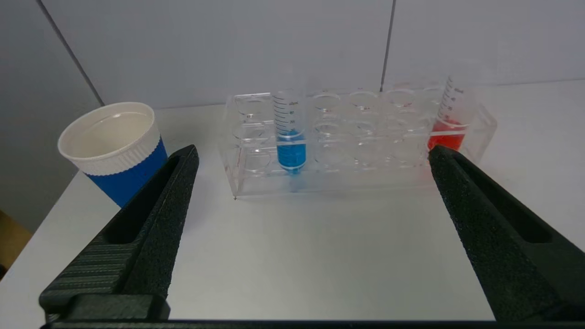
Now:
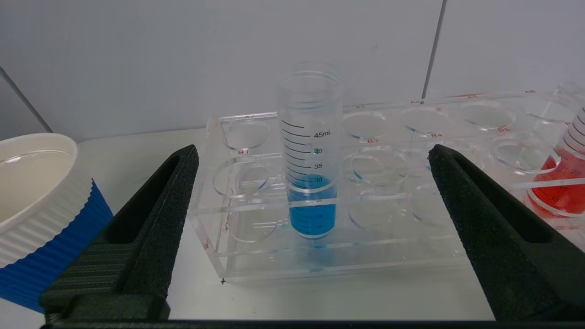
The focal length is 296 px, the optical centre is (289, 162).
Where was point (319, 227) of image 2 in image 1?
[295, 161]
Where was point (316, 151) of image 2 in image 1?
[290, 112]
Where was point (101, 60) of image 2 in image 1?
[146, 51]
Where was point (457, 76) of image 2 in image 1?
[405, 68]
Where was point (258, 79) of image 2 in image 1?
[260, 67]
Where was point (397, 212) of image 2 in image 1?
[348, 158]
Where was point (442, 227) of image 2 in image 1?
[376, 168]
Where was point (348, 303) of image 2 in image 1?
[312, 208]
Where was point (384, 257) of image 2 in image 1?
[337, 185]
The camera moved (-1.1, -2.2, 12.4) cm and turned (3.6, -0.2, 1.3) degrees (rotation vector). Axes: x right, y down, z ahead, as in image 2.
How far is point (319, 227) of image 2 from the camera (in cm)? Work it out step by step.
Same point in image 1: (295, 161)
Lens distortion: small
With the camera's turn undone = (295, 161) rotated by (-3.6, 0.2, -1.3) degrees = (296, 179)
Disparity in y = 179 - 227 = -48 px
Pixels from centre = 179 - 162 = 17 px
Depth = (focal length * move down - pixels from centre * move ahead) / disparity = (296 * (-2.2) - 17 * 12.4) / (-48) = (-651.2 - 210.8) / (-48) = -862 / (-48) = 18.0 cm
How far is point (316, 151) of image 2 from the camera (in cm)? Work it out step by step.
Same point in image 1: (290, 112)
Lens distortion: small
With the camera's turn undone = (290, 112) rotated by (-3.6, 0.2, -1.3) degrees = (290, 131)
Disparity in x = 290 - 316 = -26 px
Pixels from centre = 290 - 289 = 1 px
Depth = (focal length * move right - pixels from centre * move ahead) / disparity = (296 * (-1.1) - 1 * 12.4) / (-26) = (-325.6 - 12.4) / (-26) = -338 / (-26) = 13.0 cm
